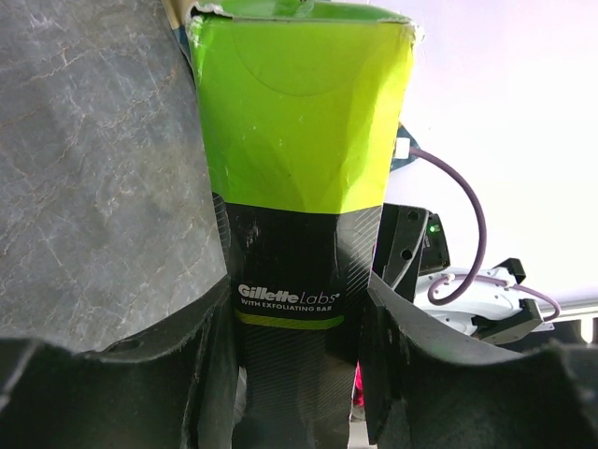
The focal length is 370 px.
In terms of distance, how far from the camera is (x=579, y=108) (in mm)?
732

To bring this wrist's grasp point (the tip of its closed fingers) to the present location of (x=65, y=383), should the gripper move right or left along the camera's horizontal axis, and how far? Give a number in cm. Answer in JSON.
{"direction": "left", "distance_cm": 2.5}

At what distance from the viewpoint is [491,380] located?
0.044 metres

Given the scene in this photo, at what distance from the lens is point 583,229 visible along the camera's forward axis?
84.2 centimetres

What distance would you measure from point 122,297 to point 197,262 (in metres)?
0.141

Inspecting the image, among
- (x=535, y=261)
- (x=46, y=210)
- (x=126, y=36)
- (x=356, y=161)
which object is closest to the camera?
(x=356, y=161)

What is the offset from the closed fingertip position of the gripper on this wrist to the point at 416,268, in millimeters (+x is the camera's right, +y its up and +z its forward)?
(90, -15, 138)

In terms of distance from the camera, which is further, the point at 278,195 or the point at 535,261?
the point at 535,261

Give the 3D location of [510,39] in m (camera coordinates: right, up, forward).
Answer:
(0.397, 0.358, 0.697)

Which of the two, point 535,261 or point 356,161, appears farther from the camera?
point 535,261

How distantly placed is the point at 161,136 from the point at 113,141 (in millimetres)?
88

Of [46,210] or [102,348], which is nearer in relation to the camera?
[46,210]

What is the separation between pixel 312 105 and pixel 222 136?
0.071 feet

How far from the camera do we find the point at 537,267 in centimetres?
90.1

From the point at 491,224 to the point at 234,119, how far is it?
0.913 m

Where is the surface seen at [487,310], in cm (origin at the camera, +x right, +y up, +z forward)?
(24.7, -11.4, 49.1)

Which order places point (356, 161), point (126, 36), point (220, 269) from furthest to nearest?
point (220, 269), point (126, 36), point (356, 161)

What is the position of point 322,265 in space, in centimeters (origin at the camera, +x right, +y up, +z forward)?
(0.5, -1.1, 10.0)

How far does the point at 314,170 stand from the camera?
3.43 inches

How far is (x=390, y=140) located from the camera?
8.9 centimetres

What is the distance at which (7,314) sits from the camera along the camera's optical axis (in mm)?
224

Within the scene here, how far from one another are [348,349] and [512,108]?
806 millimetres

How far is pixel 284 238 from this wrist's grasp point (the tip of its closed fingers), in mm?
55

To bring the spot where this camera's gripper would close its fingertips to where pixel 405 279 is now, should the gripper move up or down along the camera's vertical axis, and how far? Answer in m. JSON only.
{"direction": "down", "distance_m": 0.023}

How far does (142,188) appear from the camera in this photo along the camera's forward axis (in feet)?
1.242

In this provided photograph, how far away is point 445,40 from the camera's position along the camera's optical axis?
71.4 cm

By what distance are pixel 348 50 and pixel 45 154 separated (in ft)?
0.928
